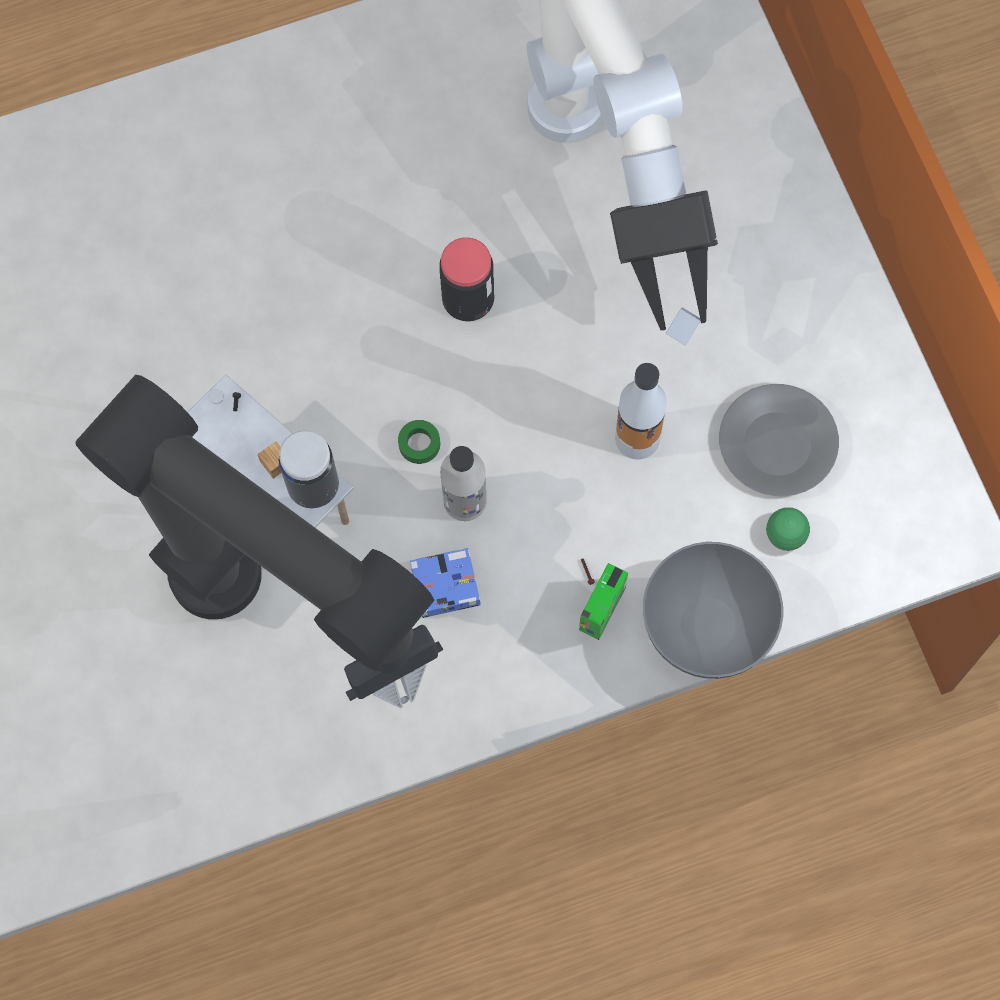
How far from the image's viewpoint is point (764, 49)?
301.3 cm

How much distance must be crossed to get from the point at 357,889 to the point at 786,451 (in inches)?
42.81

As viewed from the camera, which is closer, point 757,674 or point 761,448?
point 761,448

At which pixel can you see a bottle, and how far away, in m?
[463,484], 2.669 m

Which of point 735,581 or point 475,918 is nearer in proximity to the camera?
point 735,581

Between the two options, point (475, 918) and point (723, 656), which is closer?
point (723, 656)

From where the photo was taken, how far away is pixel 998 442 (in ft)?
9.198

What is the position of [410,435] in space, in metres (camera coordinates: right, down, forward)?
(-0.120, -0.086, 2.826)

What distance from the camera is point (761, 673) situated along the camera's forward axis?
11.476ft

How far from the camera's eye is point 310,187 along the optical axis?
2951 millimetres

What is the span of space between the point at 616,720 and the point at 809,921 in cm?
44.6

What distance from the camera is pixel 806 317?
2.881 meters

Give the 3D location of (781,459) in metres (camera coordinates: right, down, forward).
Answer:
(0.375, -0.054, 2.812)

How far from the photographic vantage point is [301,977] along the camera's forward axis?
3348 millimetres

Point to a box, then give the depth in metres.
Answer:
(447, 581), 2.737 metres

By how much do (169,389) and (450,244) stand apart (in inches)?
17.01

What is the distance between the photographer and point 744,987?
10.948 ft

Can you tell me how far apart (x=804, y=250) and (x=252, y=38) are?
845mm

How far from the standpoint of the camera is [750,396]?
2.826m
